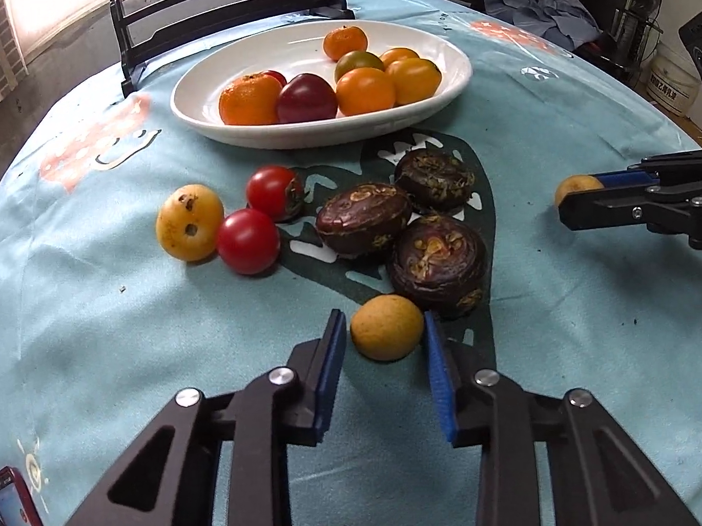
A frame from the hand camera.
the small yellow fruit located at column 387, row 328 width (real)	2.7 centimeters
farther object (the spotted yellow fruit located at column 189, row 223 | the blue patterned cloth located at column 562, row 159)	the blue patterned cloth
nearer to lens (the white oval plate located at column 199, row 107 / the small yellow fruit located at column 387, row 328)	the small yellow fruit
